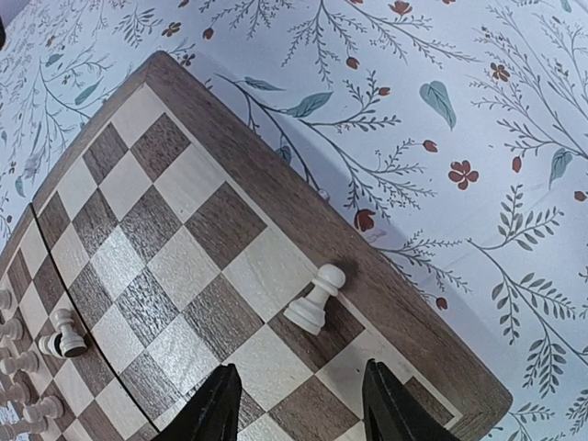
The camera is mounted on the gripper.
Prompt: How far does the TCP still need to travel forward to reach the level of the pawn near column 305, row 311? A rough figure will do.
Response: 3 centimetres

